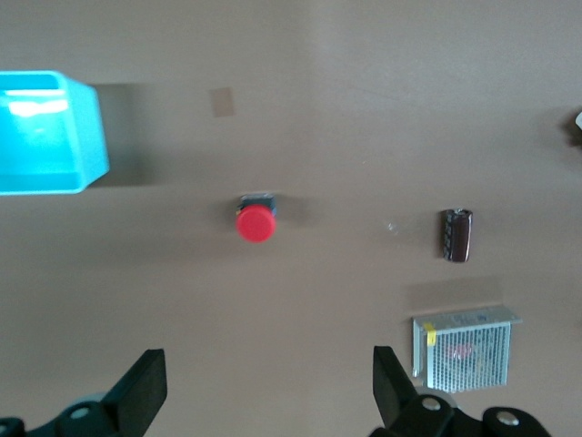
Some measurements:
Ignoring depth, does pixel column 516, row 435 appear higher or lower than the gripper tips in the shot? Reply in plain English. Pixel column 516, row 435 is lower in the shot.
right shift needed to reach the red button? Nope
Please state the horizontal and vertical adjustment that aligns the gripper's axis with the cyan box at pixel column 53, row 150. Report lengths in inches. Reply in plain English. Shift it 10.2 inches left and 4.8 inches up.
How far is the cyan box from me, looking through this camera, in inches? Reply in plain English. Somewhere near 15.4 inches.
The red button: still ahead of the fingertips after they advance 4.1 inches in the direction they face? Yep
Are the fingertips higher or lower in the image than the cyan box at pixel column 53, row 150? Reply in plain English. In the image, the fingertips appear lower than the cyan box at pixel column 53, row 150.
